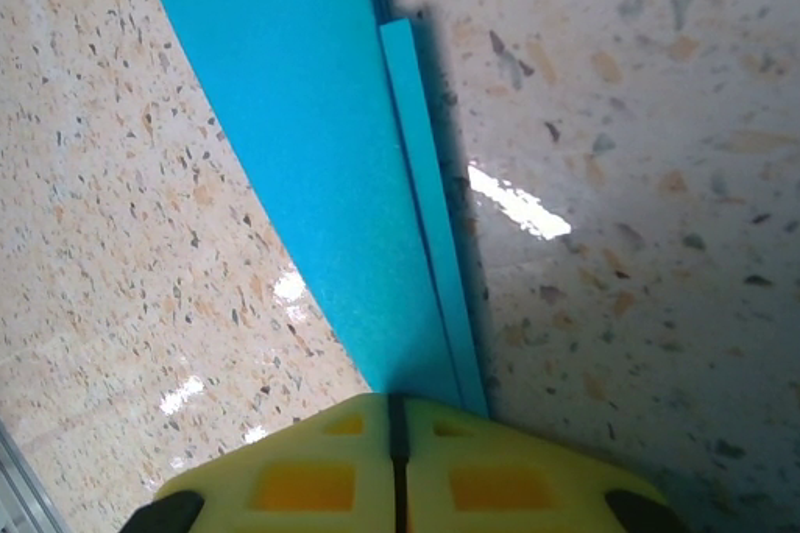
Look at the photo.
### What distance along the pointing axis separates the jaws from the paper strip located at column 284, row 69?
0.7 in

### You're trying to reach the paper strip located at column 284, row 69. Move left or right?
Left

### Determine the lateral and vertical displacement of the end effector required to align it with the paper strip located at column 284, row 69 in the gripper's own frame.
0.7 in to the left, 2.0 in up

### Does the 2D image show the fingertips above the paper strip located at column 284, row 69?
No

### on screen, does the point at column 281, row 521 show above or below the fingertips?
Below

